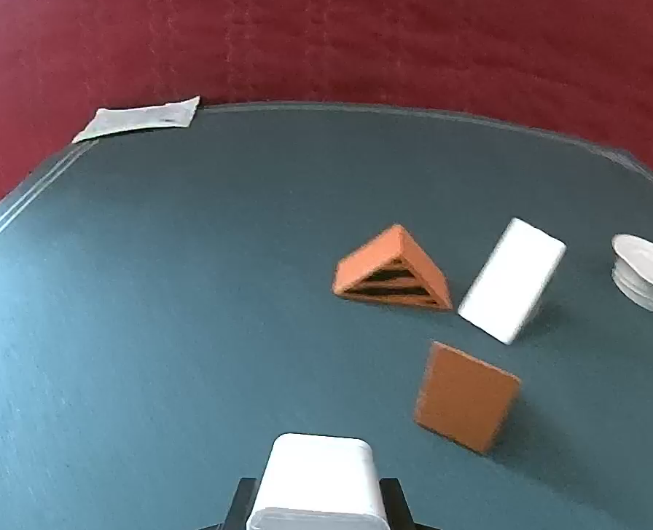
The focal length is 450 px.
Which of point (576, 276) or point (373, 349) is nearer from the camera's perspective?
point (373, 349)

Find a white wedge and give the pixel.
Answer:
(512, 279)

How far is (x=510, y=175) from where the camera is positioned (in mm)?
389

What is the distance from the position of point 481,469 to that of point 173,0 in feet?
2.081

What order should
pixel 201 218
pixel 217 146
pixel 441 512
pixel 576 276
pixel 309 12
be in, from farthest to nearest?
pixel 309 12 → pixel 217 146 → pixel 201 218 → pixel 576 276 → pixel 441 512

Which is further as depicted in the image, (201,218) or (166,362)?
(201,218)

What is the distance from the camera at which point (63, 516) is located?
0.110m

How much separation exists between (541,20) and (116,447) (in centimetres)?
69.2

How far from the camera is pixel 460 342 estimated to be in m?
0.190

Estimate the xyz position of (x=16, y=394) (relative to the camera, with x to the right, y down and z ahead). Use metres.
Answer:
(-0.134, 0.048, 0.154)

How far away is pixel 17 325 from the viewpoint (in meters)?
0.193

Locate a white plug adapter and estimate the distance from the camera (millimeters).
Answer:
[318, 504], 74 millimeters

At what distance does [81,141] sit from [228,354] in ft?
1.489

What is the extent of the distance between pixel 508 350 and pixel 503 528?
89 millimetres

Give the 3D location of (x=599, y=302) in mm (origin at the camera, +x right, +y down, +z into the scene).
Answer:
(157, 14, 225)

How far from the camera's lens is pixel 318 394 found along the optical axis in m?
0.161

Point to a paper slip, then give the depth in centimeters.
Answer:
(139,119), 52.0 centimeters

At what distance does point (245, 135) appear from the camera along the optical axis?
1.494 feet

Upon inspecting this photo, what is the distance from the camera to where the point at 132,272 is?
23.2 centimetres

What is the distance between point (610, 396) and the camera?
0.538ft

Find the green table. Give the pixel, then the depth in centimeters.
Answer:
(103, 373), 16.7 centimeters
